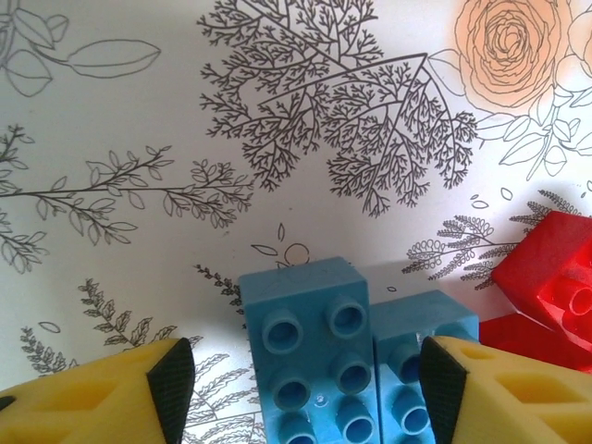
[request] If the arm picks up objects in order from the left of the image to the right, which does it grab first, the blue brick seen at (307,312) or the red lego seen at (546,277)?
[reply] the blue brick
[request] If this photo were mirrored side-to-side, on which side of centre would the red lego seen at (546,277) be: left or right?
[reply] left
